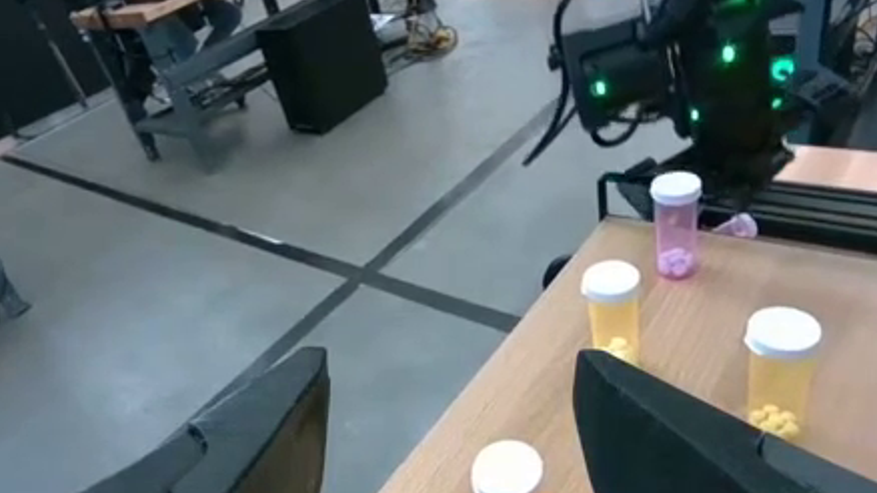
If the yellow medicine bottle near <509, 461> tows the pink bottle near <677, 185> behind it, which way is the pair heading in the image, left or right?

left

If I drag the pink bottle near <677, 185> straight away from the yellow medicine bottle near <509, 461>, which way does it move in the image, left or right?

right

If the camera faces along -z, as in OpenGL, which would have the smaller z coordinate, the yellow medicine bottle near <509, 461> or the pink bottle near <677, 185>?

the pink bottle

